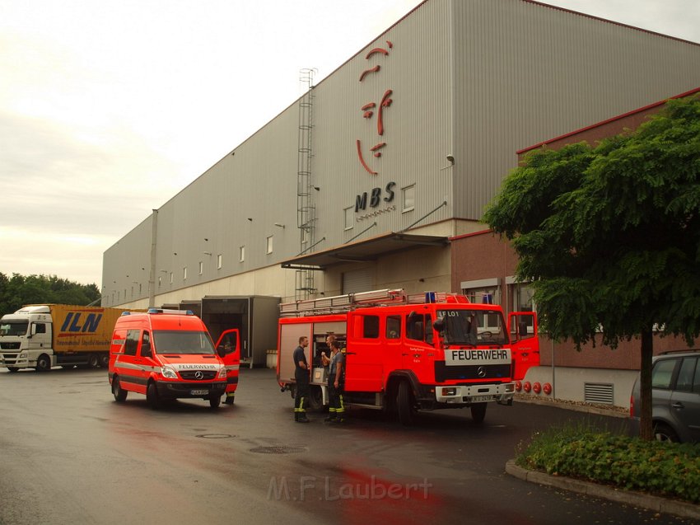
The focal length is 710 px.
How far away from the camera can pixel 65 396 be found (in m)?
22.3

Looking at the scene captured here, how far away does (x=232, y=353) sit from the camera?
20766 mm

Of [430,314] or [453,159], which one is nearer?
[430,314]

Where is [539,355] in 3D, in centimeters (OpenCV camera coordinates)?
(580, 284, 2172)

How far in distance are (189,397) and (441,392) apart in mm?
6979

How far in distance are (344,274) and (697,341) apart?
20127mm

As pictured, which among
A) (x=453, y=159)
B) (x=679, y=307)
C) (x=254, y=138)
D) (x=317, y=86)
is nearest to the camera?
(x=679, y=307)

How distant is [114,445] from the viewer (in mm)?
11984

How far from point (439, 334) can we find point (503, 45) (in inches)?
702

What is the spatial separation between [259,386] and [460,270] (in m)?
8.65

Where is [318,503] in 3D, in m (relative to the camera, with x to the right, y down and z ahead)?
(-0.35, 2.65, 7.80)

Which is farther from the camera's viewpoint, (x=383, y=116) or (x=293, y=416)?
(x=383, y=116)

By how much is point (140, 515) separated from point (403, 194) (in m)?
24.1

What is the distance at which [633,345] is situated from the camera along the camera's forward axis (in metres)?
18.5

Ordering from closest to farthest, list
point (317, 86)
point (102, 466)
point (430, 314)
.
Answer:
1. point (102, 466)
2. point (430, 314)
3. point (317, 86)

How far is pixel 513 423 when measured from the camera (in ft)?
51.7

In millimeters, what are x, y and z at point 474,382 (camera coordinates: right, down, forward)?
(2607, 2513, 14859)

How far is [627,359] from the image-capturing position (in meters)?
18.6

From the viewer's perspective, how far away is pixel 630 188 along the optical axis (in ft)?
26.1

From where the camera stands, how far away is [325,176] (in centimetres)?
3719

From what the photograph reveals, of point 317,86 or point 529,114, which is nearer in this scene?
point 529,114

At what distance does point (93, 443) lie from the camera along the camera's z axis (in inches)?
479

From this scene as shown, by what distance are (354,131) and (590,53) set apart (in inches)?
439
